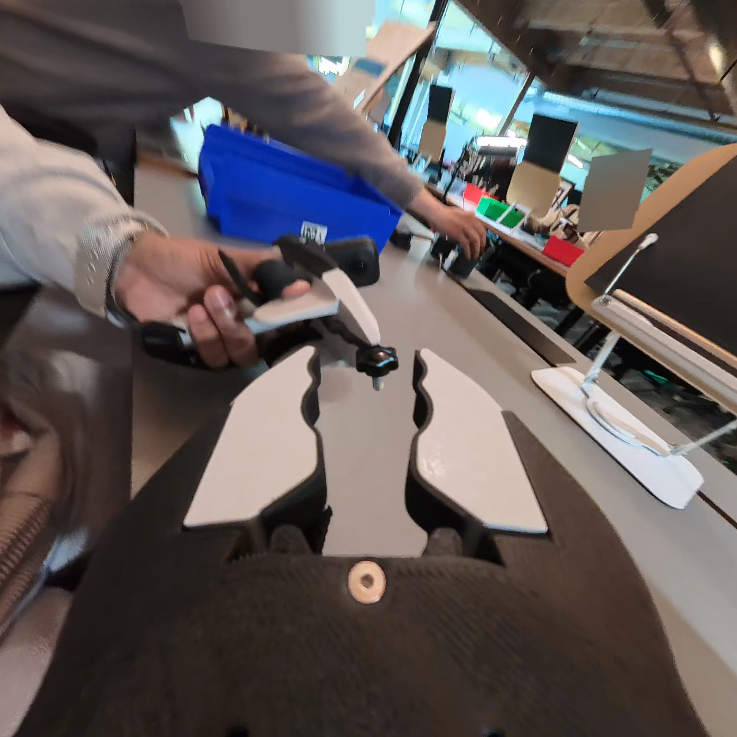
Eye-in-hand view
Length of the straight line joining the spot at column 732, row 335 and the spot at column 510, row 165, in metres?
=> 2.979 m.
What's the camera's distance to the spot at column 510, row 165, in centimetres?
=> 261.5 cm.
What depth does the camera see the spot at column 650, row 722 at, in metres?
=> 0.038 m.
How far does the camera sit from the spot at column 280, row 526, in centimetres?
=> 6.1 cm.
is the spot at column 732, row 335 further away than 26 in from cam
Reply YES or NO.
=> NO.
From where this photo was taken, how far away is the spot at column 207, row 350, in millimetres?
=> 199 mm.
